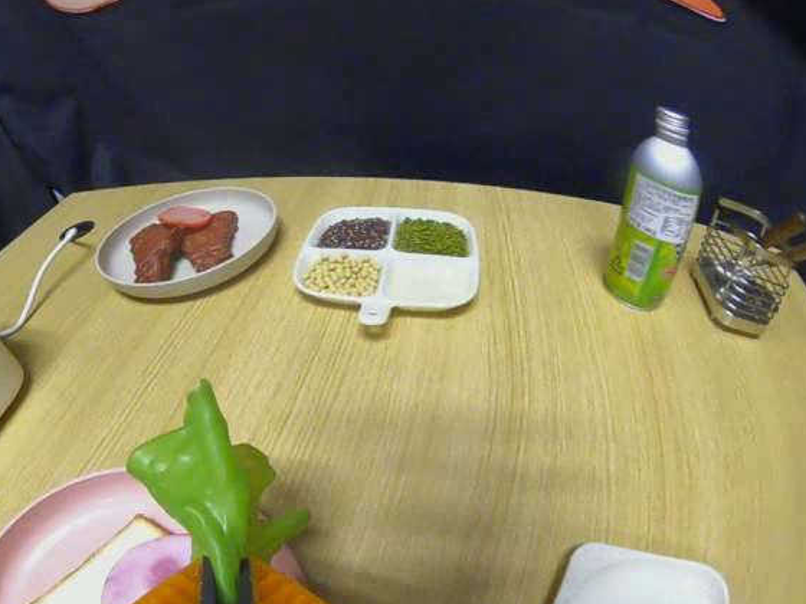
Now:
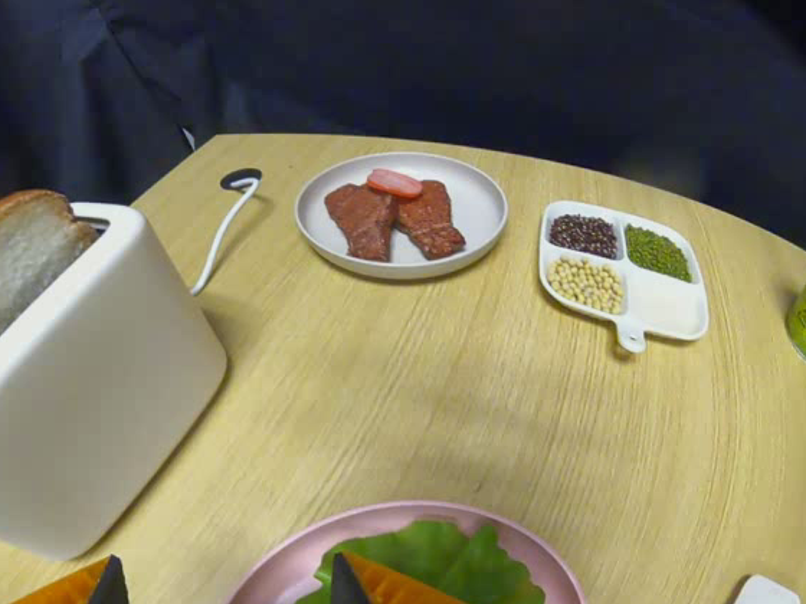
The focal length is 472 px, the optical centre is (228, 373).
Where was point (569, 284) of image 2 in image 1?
[323, 278]
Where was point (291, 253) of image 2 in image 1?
[97, 288]
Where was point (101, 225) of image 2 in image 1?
out of view
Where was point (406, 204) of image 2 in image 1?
[192, 234]
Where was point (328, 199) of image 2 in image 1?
[134, 238]
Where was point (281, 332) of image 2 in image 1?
[72, 352]
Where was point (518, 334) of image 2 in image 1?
[269, 328]
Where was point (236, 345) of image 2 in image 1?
[35, 366]
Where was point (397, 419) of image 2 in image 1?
[148, 410]
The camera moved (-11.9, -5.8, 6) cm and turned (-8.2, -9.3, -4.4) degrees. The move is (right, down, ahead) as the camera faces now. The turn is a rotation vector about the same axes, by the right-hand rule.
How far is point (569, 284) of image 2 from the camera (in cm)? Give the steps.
Same point in image 1: (323, 278)
Lens distortion: too large to triangulate
Depth by eye: about 30.3 cm
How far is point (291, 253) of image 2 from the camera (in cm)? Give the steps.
Same point in image 1: (97, 288)
Lens distortion: too large to triangulate
Depth by eye: about 45.2 cm
